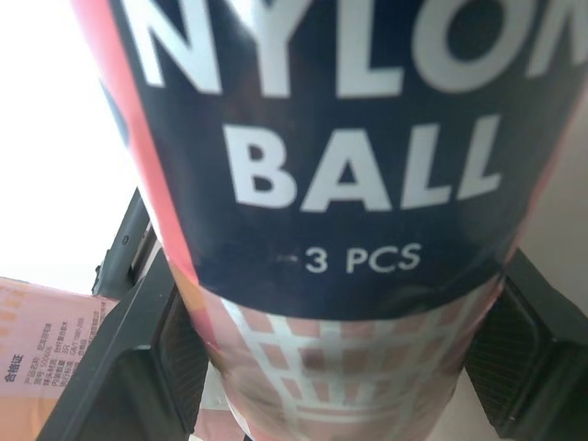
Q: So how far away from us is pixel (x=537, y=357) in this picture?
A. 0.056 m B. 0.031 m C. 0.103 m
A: A
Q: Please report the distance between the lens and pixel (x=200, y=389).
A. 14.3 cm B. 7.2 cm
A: B
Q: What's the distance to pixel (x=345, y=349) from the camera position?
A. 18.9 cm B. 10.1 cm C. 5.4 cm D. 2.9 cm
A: C
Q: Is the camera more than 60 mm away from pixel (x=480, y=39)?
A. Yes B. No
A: B
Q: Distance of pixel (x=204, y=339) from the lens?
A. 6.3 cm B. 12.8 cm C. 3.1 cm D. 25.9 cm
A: A
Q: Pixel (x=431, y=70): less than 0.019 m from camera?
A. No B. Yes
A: A
